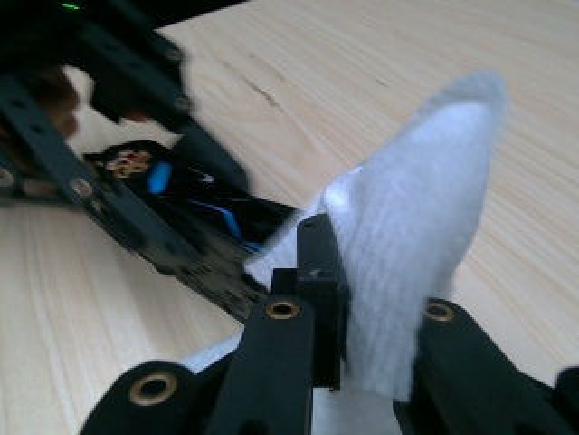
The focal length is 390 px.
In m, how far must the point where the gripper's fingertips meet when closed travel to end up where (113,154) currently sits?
0.102

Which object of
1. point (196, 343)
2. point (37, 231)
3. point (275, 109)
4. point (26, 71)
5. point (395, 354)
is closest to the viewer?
point (395, 354)

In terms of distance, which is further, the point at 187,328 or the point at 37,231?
the point at 37,231

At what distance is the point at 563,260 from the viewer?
18.7 centimetres

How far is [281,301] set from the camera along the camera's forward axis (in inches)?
2.78

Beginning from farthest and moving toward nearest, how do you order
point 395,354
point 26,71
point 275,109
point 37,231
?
point 275,109 → point 37,231 → point 26,71 → point 395,354

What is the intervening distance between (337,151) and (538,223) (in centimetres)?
12.1

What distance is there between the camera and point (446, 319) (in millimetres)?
68

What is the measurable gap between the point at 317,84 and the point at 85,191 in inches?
8.70

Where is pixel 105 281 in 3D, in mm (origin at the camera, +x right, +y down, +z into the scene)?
(-93, 33, 201)

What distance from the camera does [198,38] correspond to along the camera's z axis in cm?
38.6

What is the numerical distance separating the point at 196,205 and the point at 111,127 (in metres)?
0.193

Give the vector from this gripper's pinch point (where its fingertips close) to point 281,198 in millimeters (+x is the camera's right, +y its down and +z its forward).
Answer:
(-15, -18, 118)

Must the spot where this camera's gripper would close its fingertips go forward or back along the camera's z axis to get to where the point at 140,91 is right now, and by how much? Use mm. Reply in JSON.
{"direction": "forward", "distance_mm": 46}

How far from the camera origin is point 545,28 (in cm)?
34.8

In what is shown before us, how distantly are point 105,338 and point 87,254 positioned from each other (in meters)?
0.055

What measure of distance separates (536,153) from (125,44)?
0.235 m

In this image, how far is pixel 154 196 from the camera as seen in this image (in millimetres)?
144

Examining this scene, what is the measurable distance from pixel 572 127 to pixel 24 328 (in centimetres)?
33.7

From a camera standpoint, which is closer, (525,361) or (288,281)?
(288,281)

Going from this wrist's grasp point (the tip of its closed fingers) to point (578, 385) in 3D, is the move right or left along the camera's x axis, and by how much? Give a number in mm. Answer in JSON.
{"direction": "right", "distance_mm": 29}

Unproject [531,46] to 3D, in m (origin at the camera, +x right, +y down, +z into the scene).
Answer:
(0.206, -0.146, 0.329)

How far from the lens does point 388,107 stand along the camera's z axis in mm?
283

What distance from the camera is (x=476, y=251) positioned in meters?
0.195

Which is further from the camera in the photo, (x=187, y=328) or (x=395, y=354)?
(x=187, y=328)

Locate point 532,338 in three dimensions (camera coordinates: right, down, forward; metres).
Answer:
(0.103, 0.051, 0.163)

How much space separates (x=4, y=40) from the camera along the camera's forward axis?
0.429ft
